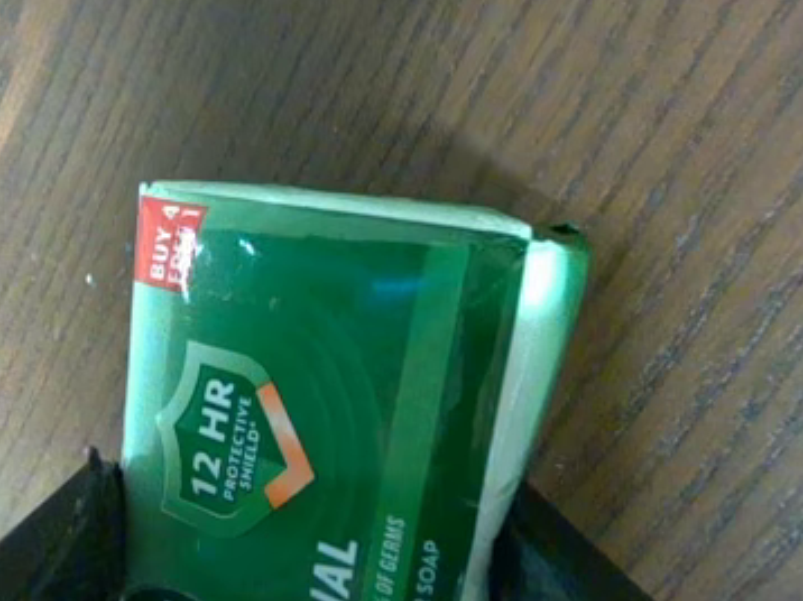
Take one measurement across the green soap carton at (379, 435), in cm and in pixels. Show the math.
Physical span: about 4.6 cm
Edge pixels: (125, 419), (534, 446)
Apparent span = sqrt((534 - 125)^2 + (446 - 419)^2) = 410 px
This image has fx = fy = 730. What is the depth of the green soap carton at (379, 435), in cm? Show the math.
Distance from the camera = focal length * physical span / apparent span = 730 * 4.6 / 410 = 8.2 cm
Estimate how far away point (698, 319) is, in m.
0.087
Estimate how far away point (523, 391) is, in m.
0.072
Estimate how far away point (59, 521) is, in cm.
7.4
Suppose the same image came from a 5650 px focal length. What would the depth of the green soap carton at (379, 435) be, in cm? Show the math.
Distance from the camera = focal length * physical span / apparent span = 5650 * 4.6 / 410 = 63.4 cm
